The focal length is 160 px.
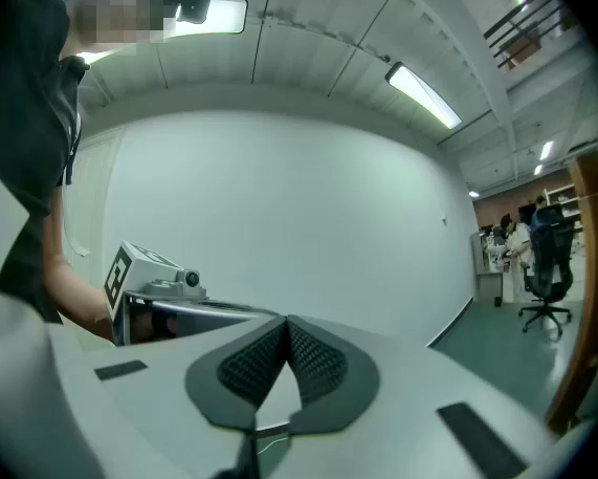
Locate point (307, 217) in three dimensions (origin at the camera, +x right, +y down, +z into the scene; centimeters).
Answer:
(5.0, -12.9, 91.9)

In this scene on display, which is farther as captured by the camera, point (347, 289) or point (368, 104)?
point (368, 104)

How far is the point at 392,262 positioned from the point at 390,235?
0.676ft

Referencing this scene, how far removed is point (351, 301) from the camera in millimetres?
926

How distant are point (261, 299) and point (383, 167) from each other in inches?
56.35

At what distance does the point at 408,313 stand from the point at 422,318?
9.52 inches

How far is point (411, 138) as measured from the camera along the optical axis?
160.4cm

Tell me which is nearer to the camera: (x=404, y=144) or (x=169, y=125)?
(x=169, y=125)

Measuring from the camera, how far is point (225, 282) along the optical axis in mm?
714

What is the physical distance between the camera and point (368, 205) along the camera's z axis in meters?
1.100

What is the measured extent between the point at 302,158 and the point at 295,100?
0.664 m

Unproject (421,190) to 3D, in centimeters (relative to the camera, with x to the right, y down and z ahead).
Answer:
(130.3, -51.4, 141.7)

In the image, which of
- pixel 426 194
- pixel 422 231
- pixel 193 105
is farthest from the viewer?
pixel 426 194

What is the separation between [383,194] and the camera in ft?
3.879

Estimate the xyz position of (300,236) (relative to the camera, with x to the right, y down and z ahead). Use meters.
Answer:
(0.006, -0.018, 0.884)

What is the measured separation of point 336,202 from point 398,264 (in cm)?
68.5

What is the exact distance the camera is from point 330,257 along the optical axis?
36.47 inches

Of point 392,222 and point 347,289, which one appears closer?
point 347,289

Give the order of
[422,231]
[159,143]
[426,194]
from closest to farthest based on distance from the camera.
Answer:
[159,143] → [422,231] → [426,194]

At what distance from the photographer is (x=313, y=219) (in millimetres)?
931

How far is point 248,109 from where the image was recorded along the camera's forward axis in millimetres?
921

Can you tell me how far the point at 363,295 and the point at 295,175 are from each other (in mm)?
878

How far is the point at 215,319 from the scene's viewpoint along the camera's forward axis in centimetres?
9.2
